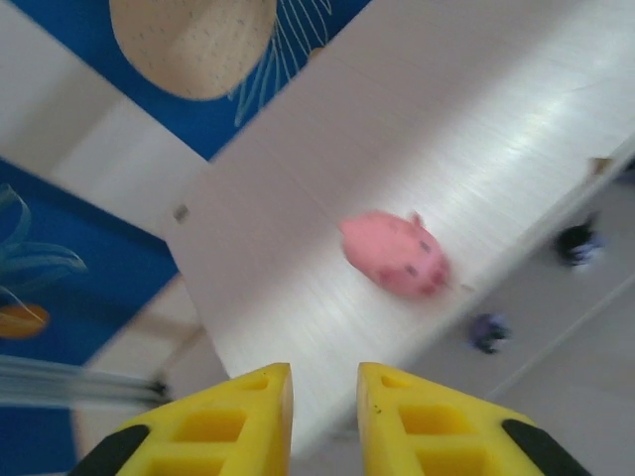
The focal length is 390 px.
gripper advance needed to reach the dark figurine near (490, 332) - 9 inches.
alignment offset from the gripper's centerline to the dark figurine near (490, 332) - Move the gripper 6 inches right and 7 inches down.
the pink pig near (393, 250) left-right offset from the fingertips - Right 1 inch.
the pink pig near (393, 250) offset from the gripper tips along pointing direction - 3 inches.
